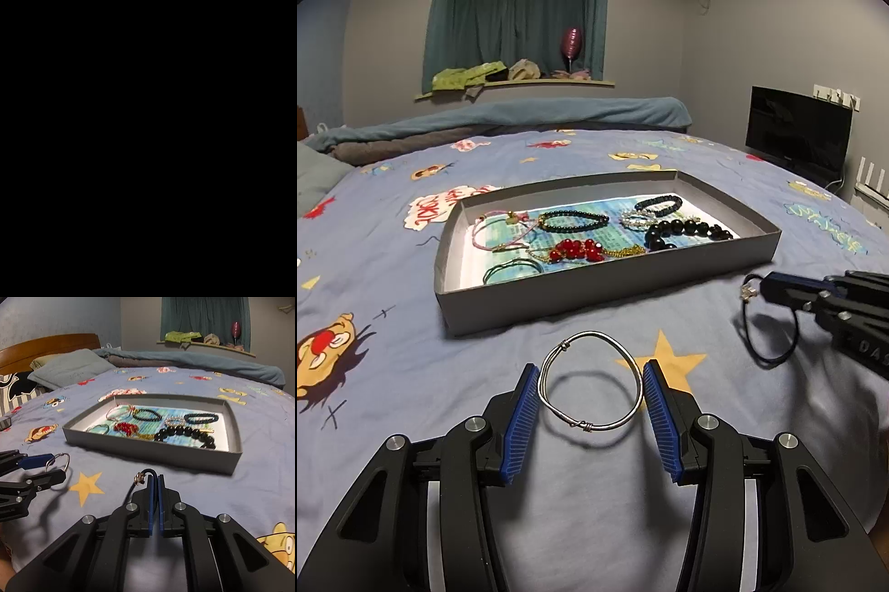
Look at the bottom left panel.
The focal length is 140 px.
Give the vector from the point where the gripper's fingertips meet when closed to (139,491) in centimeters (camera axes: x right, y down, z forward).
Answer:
(-1.3, -0.3, -3.0)

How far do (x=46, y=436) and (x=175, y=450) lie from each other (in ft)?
0.964

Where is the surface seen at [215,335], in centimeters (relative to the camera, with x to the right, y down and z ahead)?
(124.2, -207.3, 180.0)

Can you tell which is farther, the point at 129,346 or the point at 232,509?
the point at 129,346

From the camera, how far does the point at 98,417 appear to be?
12.80 inches

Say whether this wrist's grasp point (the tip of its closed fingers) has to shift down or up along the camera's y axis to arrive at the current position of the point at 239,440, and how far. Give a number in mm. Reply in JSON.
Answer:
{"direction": "up", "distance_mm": 43}

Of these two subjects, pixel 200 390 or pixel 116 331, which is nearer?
pixel 200 390

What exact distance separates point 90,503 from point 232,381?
880 mm

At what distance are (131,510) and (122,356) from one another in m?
1.382

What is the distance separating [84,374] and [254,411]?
0.962 m

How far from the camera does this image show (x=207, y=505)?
11.8 cm

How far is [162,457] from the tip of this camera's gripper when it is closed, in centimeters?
4.8

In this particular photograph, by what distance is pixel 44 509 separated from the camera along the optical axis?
130 millimetres

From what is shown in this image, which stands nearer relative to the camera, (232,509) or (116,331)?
(232,509)

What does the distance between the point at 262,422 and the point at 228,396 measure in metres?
0.192

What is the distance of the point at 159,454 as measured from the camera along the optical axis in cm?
16.8

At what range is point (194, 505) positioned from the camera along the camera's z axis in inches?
4.79

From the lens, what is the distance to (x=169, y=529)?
64 mm

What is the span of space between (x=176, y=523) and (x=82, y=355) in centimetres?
133.6

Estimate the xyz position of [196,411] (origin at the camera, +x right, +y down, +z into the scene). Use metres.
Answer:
(0.108, -0.073, 0.296)

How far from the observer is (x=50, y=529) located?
11.1 centimetres

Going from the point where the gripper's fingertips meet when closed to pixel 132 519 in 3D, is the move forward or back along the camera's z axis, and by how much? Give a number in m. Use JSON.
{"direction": "back", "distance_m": 0.057}

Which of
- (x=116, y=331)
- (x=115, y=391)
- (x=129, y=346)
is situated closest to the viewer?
(x=115, y=391)

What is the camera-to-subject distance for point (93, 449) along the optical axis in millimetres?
217

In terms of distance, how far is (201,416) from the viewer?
0.901 feet

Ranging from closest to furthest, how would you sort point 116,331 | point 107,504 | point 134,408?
point 107,504
point 134,408
point 116,331

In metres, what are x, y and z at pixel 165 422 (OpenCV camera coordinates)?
(0.034, -0.043, 0.267)
